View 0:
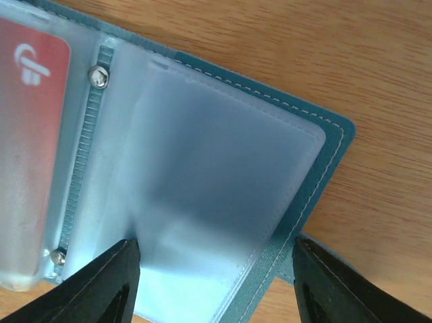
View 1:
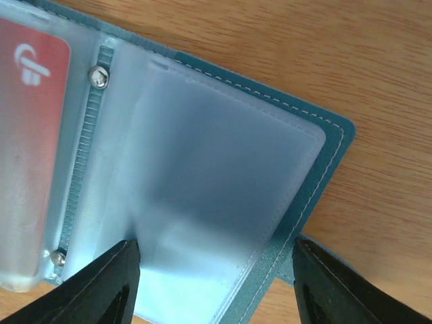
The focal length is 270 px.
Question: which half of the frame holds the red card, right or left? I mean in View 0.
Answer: left

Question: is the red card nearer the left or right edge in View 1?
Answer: left

